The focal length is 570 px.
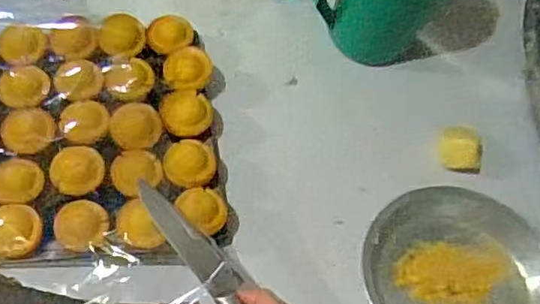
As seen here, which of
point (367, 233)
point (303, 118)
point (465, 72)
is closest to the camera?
point (367, 233)

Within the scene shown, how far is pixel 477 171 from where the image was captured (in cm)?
77.6

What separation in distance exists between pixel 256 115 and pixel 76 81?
243 mm

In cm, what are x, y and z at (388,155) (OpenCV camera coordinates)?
(15.9, 0.4, 81.8)

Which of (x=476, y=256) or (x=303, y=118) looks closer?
(x=476, y=256)

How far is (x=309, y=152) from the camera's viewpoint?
778 millimetres

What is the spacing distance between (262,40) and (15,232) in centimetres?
43.9

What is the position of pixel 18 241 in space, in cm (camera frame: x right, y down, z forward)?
(-27.7, 9.9, 58.9)

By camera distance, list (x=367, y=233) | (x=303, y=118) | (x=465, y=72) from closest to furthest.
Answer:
1. (x=367, y=233)
2. (x=303, y=118)
3. (x=465, y=72)

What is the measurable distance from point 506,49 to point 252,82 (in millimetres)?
376

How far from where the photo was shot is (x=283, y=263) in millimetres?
698

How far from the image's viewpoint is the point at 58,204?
62.7 centimetres

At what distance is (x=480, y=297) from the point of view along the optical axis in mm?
707

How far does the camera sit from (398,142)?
830 millimetres

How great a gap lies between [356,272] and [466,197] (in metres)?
0.167

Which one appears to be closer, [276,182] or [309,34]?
[276,182]

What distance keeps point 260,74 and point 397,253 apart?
296mm

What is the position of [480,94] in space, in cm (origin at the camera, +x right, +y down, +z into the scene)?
(29.0, -8.1, 86.5)

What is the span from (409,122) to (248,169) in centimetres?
25.2

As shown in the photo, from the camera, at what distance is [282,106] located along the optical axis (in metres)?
0.784

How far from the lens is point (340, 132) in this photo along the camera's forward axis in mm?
811

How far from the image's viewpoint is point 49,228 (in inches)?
24.46

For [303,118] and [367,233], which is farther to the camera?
[303,118]
